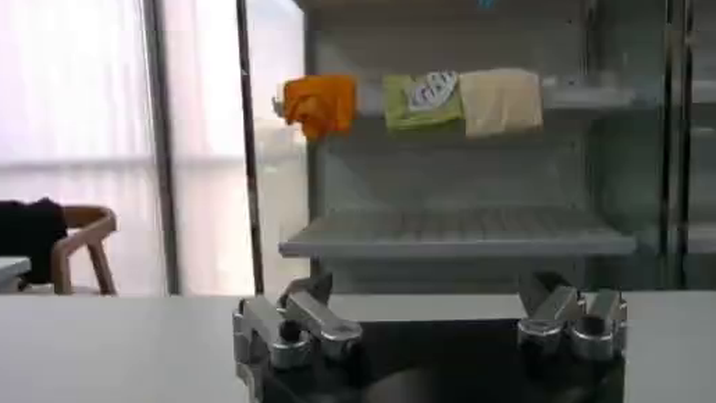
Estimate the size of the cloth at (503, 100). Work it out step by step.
Real span ≈ 18.8 cm
Endpoints: (463, 106), (540, 96)
Apparent span = √((540 − 463)² + (106 − 96)²) = 78 px
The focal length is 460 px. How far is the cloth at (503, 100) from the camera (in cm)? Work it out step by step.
Depth = focal length × real span ÷ apparent span = 460 × 18.8 ÷ 78 = 110.9 cm
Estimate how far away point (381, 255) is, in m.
1.164
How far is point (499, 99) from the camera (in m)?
1.121
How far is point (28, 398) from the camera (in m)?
0.409
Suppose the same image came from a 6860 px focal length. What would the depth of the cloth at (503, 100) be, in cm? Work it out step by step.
Depth = focal length × real span ÷ apparent span = 6860 × 18.8 ÷ 78 = 1653.4 cm
